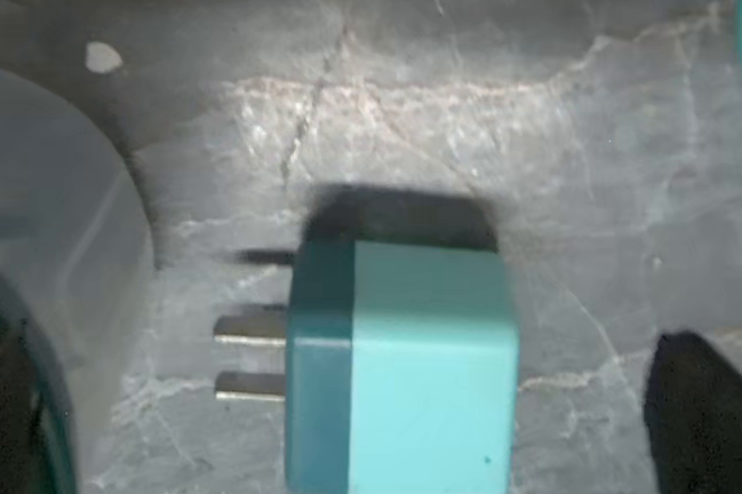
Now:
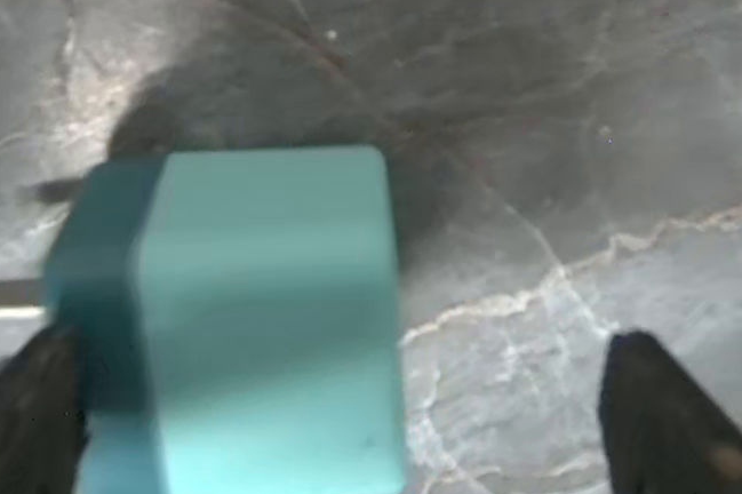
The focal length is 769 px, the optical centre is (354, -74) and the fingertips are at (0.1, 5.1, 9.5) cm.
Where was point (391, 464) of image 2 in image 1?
[500, 479]
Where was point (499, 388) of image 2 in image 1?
[561, 442]
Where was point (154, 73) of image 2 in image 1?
[348, 183]
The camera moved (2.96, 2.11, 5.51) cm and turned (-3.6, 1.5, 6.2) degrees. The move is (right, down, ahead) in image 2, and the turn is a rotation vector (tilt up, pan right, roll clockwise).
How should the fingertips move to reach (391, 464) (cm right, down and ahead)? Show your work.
Same point in image 1: (500, 479)
Lens distortion: small
Without the rotation = (500, 479) rotated by (3.6, -1.5, -6.2) degrees = (527, 389)
Shift in x = 527 - 391 = 136 px
Pixels from centre = 527 - 354 = 173 px
Depth = (focal length * move right - pixels from centre * move ahead) / shift = (769 * 2.96 - 173 * 5.51) / 136 = (2276.24 - 953.23) / 136 = 1323.01 / 136 = 9.7 cm
Right of the camera ~ 0.5 cm
Down from the camera ~ 6.3 cm
Offset = (right, down, depth) - fingertips = (0.5, 6.3, 9.7) - (0.1, 5.1, 9.5) = (0.4, 1.2, 0.2) cm
Between the fingers? maybe
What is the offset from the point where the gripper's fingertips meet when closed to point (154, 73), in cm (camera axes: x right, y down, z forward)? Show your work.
Same point in image 1: (348, 183)
Lens distortion: small
Without the rotation = (348, 183) rotated by (3.6, -1.5, -6.2) degrees = (353, 131)
Shift in x = 353 - 154 = 199 px
Pixels from centre = 353 - 354 = -1 px
Depth = (focal length * move right - pixels from centre * move ahead) / shift = (769 * 2.96 - (-1) * 5.51) / 199 = (2276.24 - (-5.51)) / 199 = 2281.75 / 199 = 11.5 cm
Right of the camera ~ -3.0 cm
Down from the camera ~ 2.0 cm
Offset = (right, down, depth) - fingertips = (-3.0, 2.0, 11.5) - (0.1, 5.1, 9.5) = (-3.1, -3.1, 2.0) cm
Between the fingers? no
